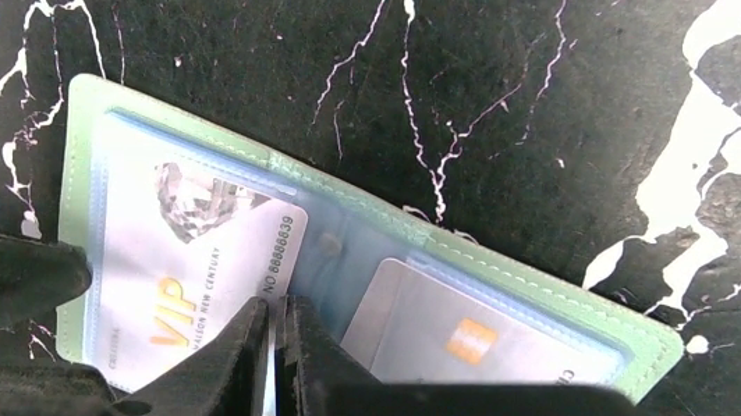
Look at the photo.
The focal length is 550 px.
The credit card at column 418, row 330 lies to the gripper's right.
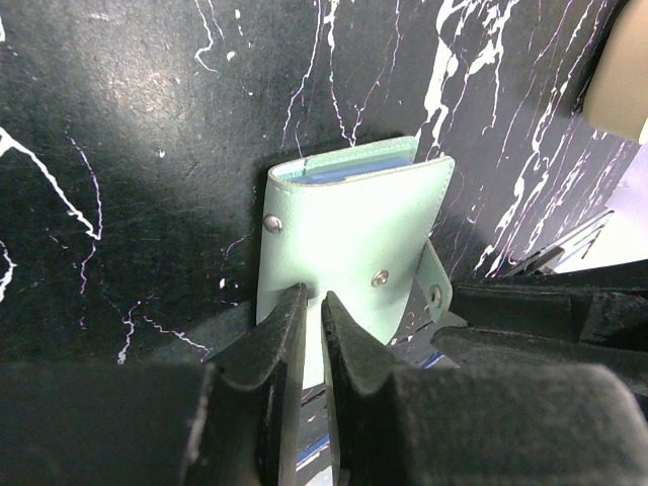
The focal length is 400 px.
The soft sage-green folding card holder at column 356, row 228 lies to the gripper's right.
